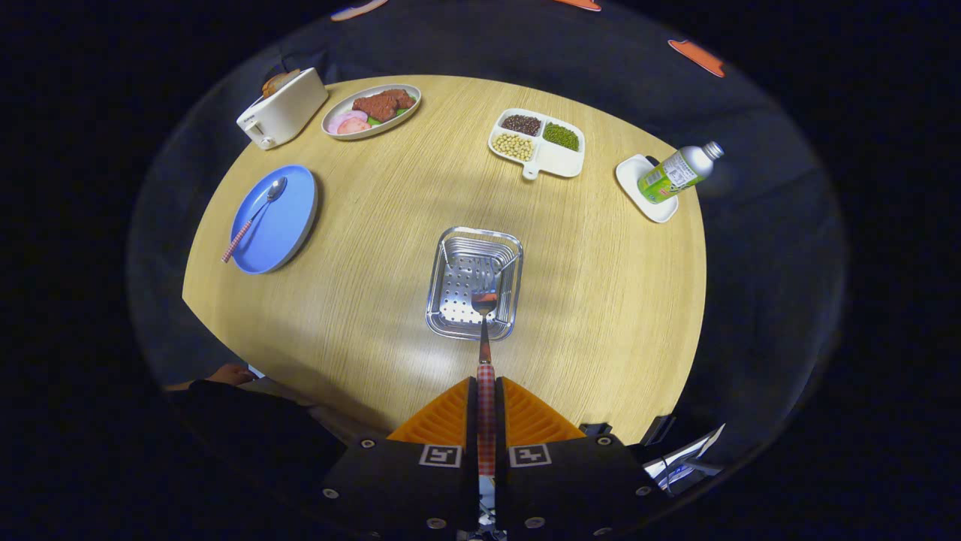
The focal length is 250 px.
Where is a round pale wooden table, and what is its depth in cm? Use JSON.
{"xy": [601, 301], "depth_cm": 30.9}
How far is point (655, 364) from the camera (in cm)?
30.5
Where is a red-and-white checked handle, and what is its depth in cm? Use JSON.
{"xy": [486, 401], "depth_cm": 11.9}
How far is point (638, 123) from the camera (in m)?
0.435
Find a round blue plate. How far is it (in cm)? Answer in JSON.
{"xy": [289, 225], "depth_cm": 27.4}
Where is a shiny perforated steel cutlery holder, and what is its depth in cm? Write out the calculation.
Position in the image: (474, 282)
Edge pixels: (431, 278), (519, 291)
Size in the image = sqrt((519 - 431)^2 + (291 - 278)^2) = 89 px
Actual size: about 10.5 cm
Depth = focal length * actual size / size in the image = 250 * 10.5 / 89 = 29.5 cm
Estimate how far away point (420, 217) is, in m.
0.302
